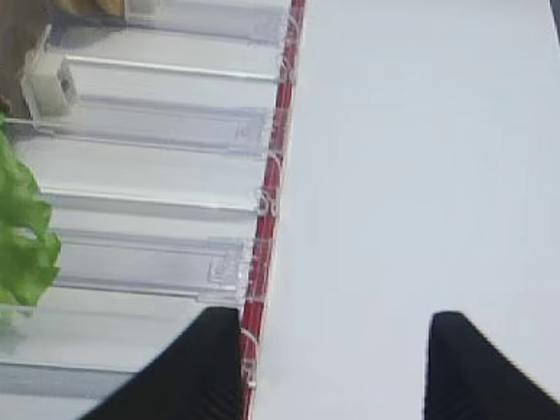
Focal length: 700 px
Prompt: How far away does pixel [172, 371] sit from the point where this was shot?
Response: Approx. 3.7 in

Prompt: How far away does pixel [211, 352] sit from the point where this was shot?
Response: Approx. 3.9 in

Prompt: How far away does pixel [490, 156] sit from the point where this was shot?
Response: Approx. 17.7 in

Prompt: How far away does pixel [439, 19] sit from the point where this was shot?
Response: Approx. 21.1 in

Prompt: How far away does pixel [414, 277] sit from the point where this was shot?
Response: Approx. 15.3 in

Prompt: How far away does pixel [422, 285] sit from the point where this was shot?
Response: Approx. 15.2 in

